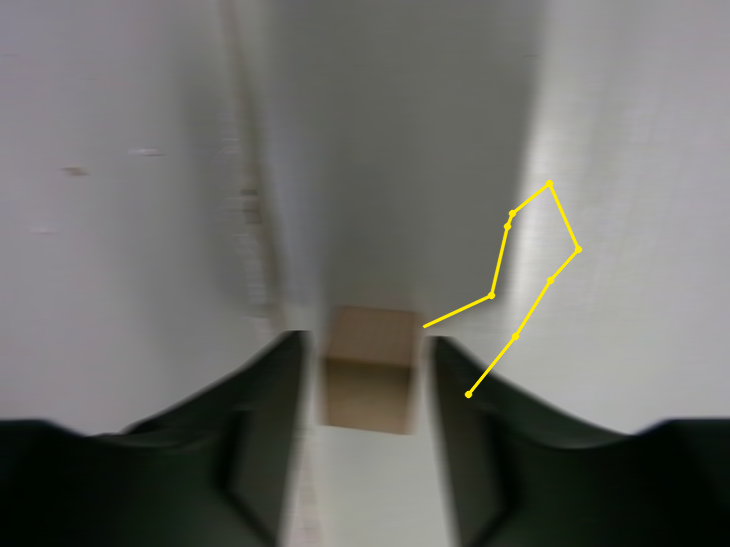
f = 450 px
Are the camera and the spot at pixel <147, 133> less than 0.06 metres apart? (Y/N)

N

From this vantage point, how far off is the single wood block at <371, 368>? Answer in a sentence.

It's 0.132 metres away.

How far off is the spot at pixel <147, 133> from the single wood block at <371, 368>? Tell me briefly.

Approximately 0.097 metres.

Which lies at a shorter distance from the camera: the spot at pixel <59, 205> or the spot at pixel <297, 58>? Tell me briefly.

Going with the spot at pixel <297, 58>.

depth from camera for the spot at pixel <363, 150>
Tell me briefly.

Roughly 0.132 metres.

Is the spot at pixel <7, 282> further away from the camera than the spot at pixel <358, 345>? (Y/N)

Y

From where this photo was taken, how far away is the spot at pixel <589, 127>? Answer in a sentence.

I'd estimate 0.121 metres.

